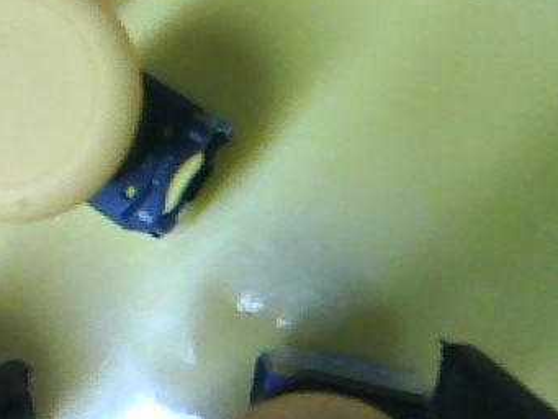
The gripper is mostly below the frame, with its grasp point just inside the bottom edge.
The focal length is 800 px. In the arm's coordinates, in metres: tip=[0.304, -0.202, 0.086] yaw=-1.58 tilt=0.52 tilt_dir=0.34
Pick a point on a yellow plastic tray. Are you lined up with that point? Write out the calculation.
Yellow plastic tray: pixel (470, 38)
Spot straight below the gripper: (247, 416)
Gap right in the image ≈ 0.040 m
Gap up in the image ≈ 0.074 m
Image right, in the arm's axes = (cos(yaw), sin(yaw)) = (cos(-1.58), sin(-1.58)) = (-0.009, -1.000)
Image up, in the arm's axes = (-sin(yaw), cos(yaw)) = (1.000, -0.009)
Move = gap right · image right + gap up · image up = 0.040 · (-0.009, -1.000) + 0.074 · (1.000, -0.009) = (0.074, -0.041) m
Target = tip + move = (0.304, -0.202) + (0.074, -0.041) = (0.378, -0.243) m
Distance to move = √(0.074² + (-0.041)²) = 0.085 m
Lined up (within 0.02 m)? 0.085 ≥ 0.02, so no
